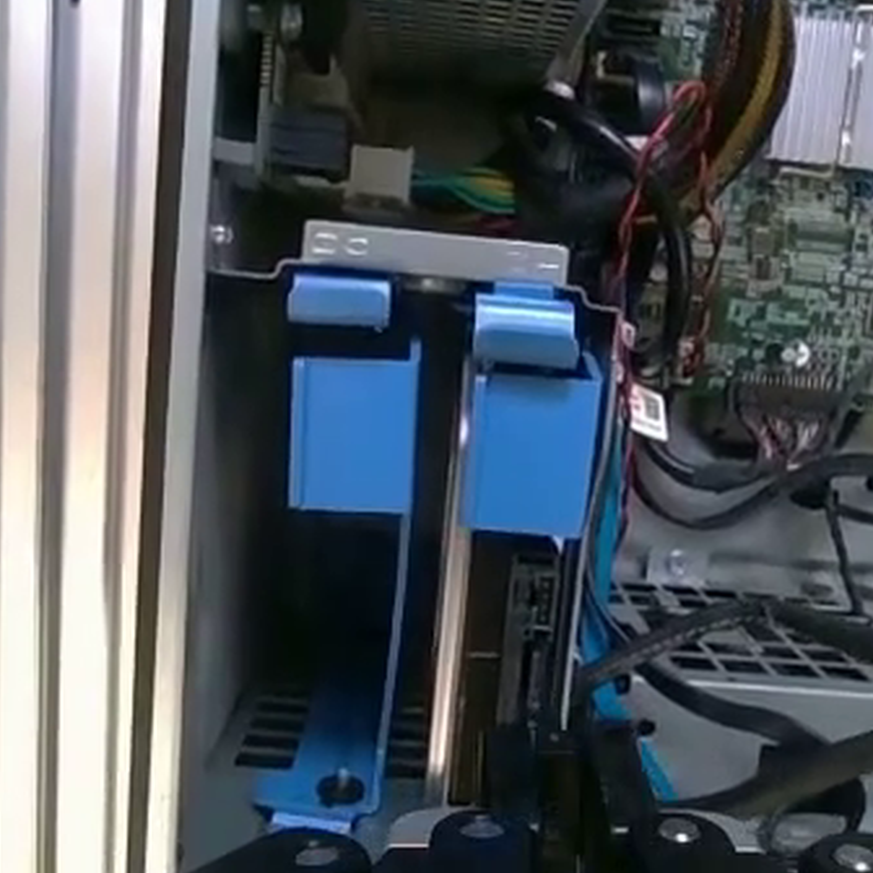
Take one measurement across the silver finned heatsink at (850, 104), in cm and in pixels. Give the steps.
Physical size ≈ 4.4 cm
Opposite edges: (842, 165), (864, 11)
Apparent size = sqrt((864 - 842)^2 + (165 - 11)^2) = 156 px
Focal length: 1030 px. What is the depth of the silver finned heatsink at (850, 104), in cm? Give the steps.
Depth = focal length * physical size / apparent size = 1030 * 4.4 / 156 = 29.1 cm
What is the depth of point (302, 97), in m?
0.196
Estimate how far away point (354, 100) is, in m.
0.238
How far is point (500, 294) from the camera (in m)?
0.171
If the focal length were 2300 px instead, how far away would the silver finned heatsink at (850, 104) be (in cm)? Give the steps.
Depth = focal length * physical size / apparent size = 2300 * 4.4 / 156 = 64.9 cm
